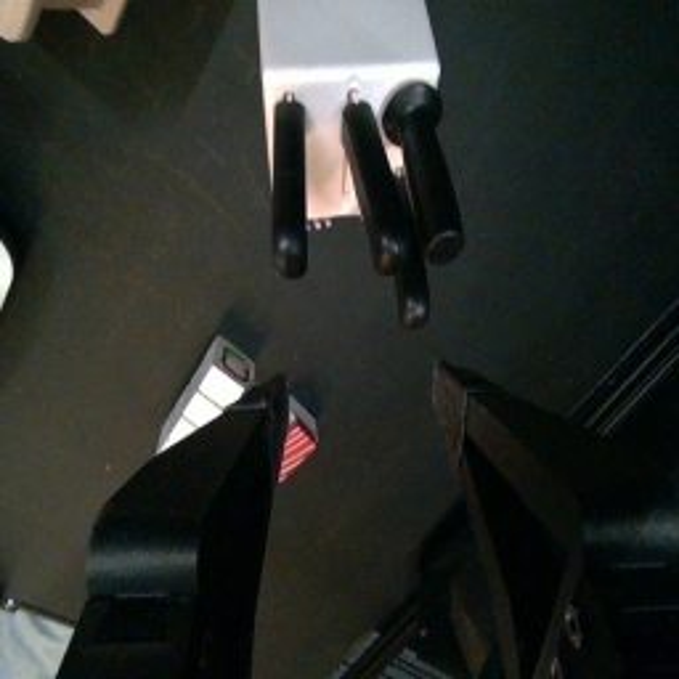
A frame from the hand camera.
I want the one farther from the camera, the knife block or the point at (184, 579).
the knife block
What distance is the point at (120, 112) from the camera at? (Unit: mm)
roughly 244 mm
